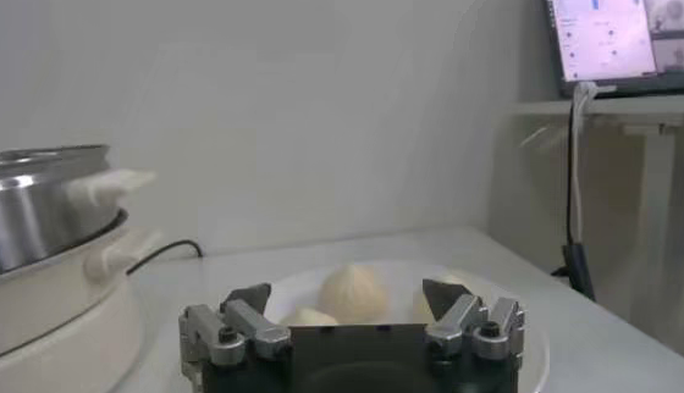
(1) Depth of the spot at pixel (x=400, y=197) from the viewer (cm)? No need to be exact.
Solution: Estimated at 78cm.
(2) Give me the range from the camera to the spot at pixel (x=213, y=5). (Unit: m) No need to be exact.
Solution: I'd say 0.65m.
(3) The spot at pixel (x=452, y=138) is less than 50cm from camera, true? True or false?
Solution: false
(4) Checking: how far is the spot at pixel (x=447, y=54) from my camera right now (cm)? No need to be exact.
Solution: 76cm from the camera.
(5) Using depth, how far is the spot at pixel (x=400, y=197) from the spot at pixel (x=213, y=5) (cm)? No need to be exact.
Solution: Looks like 47cm.
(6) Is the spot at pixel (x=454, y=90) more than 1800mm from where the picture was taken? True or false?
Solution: false
